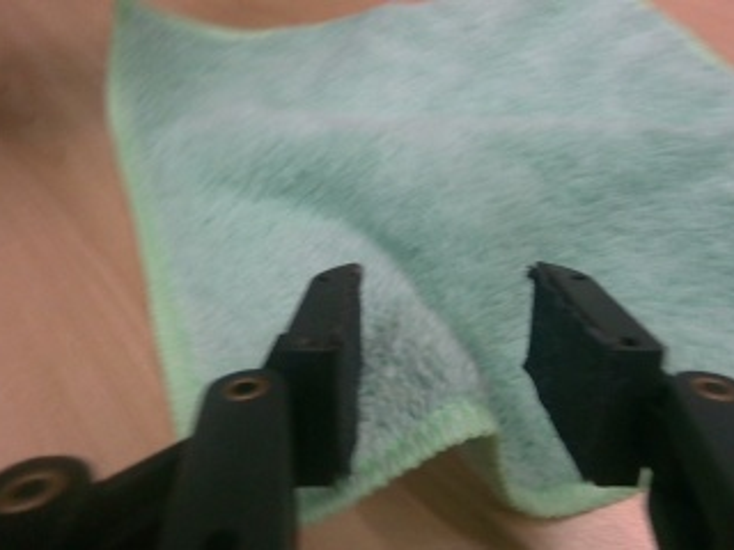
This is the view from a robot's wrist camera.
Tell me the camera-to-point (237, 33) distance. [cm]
26.2cm
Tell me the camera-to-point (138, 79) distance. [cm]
24.6cm
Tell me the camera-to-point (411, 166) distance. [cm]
18.0cm
